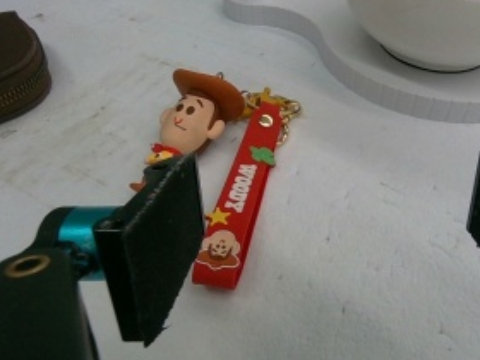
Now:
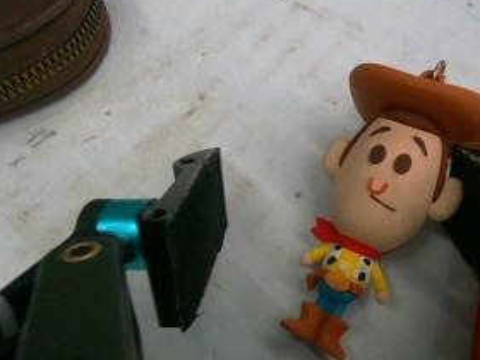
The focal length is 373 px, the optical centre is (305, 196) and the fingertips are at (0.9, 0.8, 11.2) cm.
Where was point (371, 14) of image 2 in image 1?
[204, 63]
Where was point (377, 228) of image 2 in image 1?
[178, 138]
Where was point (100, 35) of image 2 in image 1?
[44, 82]
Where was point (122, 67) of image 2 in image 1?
[57, 99]
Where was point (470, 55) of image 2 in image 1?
[257, 76]
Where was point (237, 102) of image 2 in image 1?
[122, 108]
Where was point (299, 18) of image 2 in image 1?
[162, 68]
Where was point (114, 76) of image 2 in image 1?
[52, 103]
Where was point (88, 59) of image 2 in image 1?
[37, 93]
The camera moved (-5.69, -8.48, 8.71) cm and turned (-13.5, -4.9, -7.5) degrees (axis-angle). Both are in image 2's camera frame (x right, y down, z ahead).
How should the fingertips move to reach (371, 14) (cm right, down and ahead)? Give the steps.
Same point in image 1: (204, 63)
Lens distortion: small
Without the rotation = (204, 63) rotated by (13.5, 4.9, 7.5) degrees = (253, -55)
Parallax in x = 253 - 371 = -118 px
Pixels from centre = 253 - 305 = -52 px
Depth = (focal length * move right - pixels from centre * move ahead) / parallax = (373 * (-5.69) - (-52) * 8.71) / (-118) = (-2122.37 - (-452.92)) / (-118) = -1669.45 / (-118) = 14.1 cm
Right of the camera = (x - centre x) * depth / focal length = (371 - 305) * 14.1 / 373 = 2.5 cm
Down from the camera = (y - centre y) * depth / focal length = (14 - 196) * 14.1 / 373 = -6.9 cm
From the fingertips = (right, down, depth) - fingertips = (2.5, -6.9, 14.1) - (0.9, 0.8, 11.2) = (1.6, -7.7, 2.9) cm
Between the fingers? no
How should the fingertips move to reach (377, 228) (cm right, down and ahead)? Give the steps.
Same point in image 1: (178, 138)
Lens distortion: small
Without the rotation = (178, 138) rotated by (13.5, 4.9, 7.5) degrees = (220, 30)
Parallax in y = 30 - 228 = -198 px
Pixels from centre = 30 - 196 = -166 px
Depth = (focal length * move down - pixels from centre * move ahead) / parallax = (373 * (-8.48) - (-166) * 8.71) / (-198) = (-3163.04 - (-1445.86)) / (-198) = -1717.18 / (-198) = 8.7 cm
Right of the camera = (x - centre x) * depth / focal length = (377 - 305) * 8.7 / 373 = 1.7 cm
Down from the camera = (y - centre y) * depth / focal length = (228 - 196) * 8.7 / 373 = 0.7 cm
From the fingertips = (right, down, depth) - fingertips = (1.7, 0.7, 8.7) - (0.9, 0.8, 11.2) = (0.8, -0.1, -2.5) cm
Between the fingers? yes
